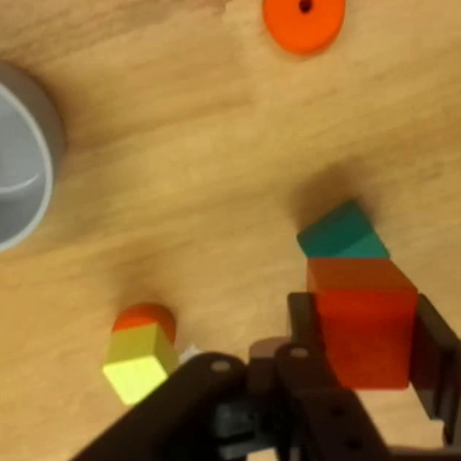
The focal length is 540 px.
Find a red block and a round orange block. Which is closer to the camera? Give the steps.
Red block: at (365, 294), depth ≈ 15.2 cm
Round orange block: at (141, 314), depth ≈ 31.3 cm
Comparison: 15.2 < 31.3
Closer to the camera: red block
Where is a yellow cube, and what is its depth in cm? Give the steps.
Location: (141, 362)
Opposite edges: (107, 379), (167, 338)
Apparent size = √((167 - 107)² + (379 - 338)²) = 73 px
Actual size ≈ 3.9 cm
Depth = focal length × actual size / apparent size = 540 × 3.9 / 73 = 28.8 cm
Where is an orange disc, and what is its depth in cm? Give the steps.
Location: (304, 20)
Opposite edges: (267, 27), (340, 27)
Apparent size = 340 - 267 = 73 px
Actual size ≈ 3.4 cm
Depth = focal length × actual size / apparent size = 540 × 3.4 / 73 = 25.2 cm
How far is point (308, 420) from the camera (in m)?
0.094
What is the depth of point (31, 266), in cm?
30.9
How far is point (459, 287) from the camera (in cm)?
34.4
